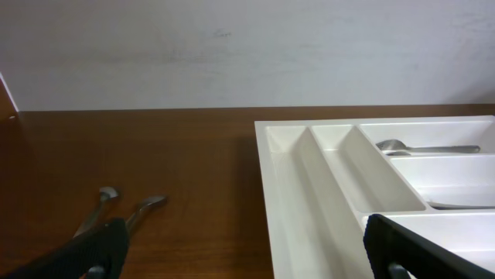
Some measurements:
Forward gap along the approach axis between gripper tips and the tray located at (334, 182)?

184 millimetres more.

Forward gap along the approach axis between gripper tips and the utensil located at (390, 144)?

320 millimetres more.

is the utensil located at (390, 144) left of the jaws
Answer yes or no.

no

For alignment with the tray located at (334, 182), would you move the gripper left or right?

I'm going with right.

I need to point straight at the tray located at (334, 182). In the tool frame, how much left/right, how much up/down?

The gripper should go 107 millimetres right and 111 millimetres down.

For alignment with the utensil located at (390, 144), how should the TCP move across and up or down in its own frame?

Go 250 millimetres right and 127 millimetres down.

